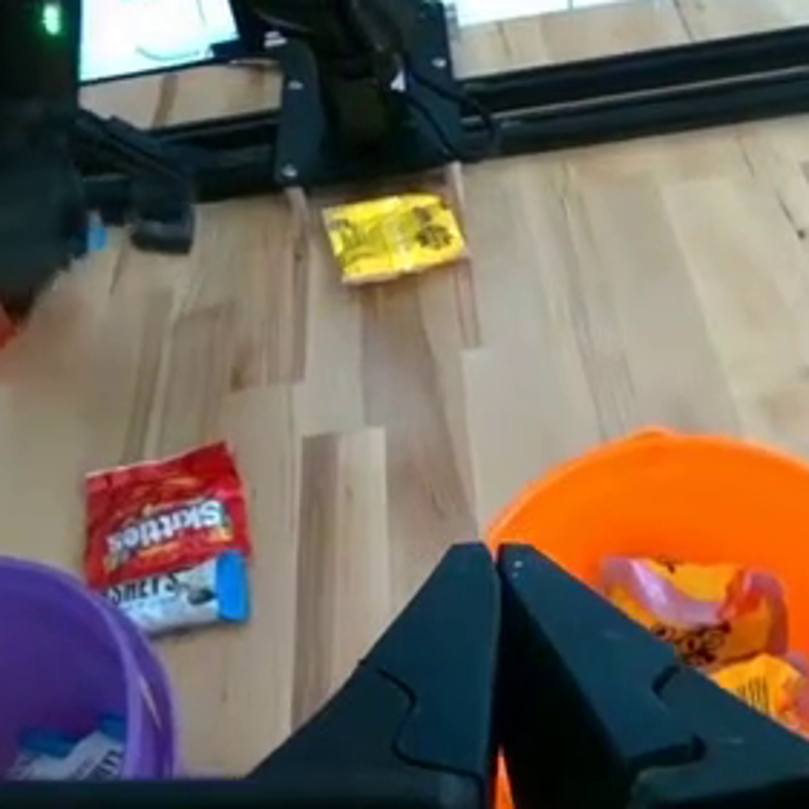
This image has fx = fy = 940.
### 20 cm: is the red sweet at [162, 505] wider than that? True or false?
False.

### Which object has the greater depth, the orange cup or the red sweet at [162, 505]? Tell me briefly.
Probably the red sweet.

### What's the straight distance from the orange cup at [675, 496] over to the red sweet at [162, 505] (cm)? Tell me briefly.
25.8 cm

